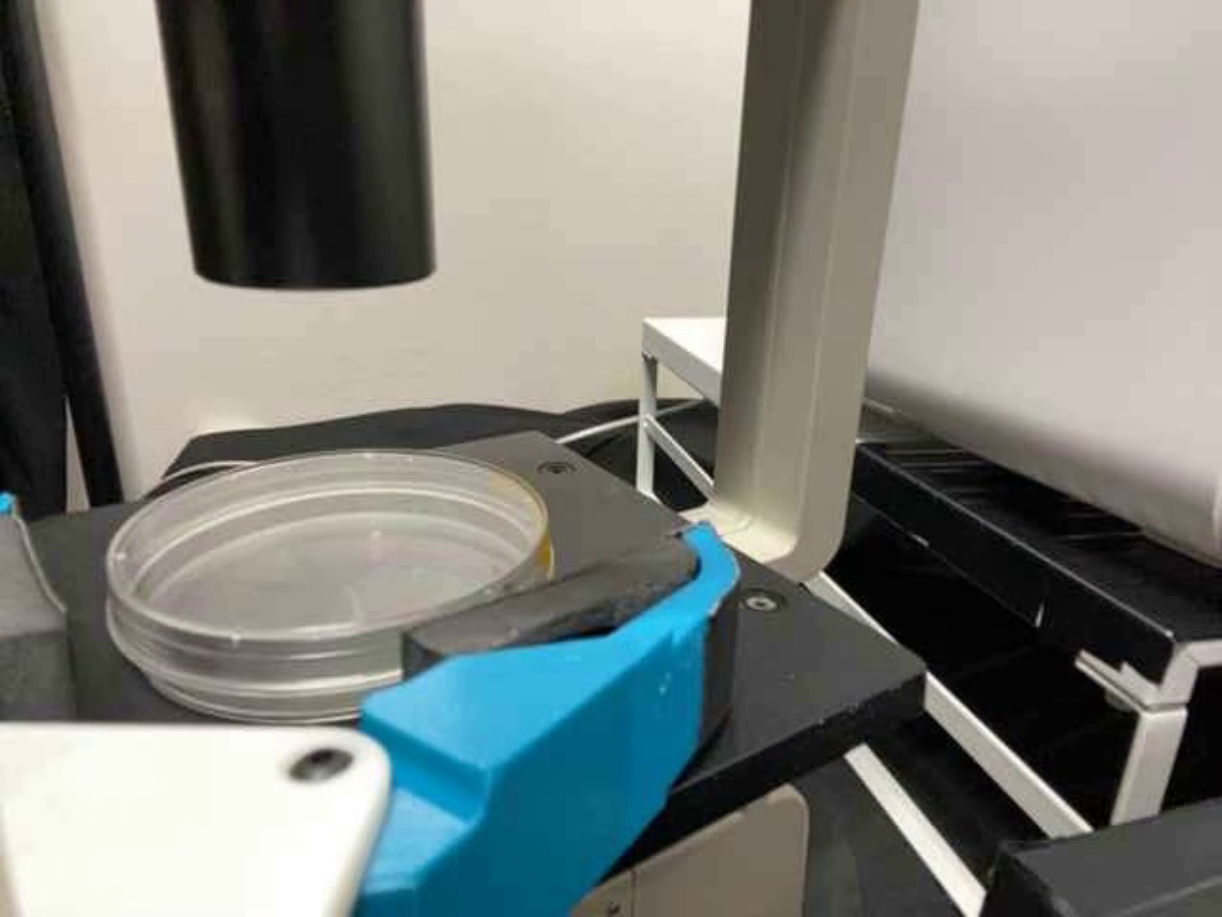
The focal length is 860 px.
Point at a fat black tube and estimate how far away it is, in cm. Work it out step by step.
Location: (304, 153)
Opposite edges: (178, 149), (426, 135)
Size in the image = sqrt((426 - 178)^2 + (149 - 135)^2) = 248 px
Actual size ≈ 4.1 cm
Distance = focal length * actual size / size in the image = 860 * 4.1 / 248 = 14.2 cm
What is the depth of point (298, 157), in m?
0.14
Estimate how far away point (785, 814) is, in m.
0.23
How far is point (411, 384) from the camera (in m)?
0.87
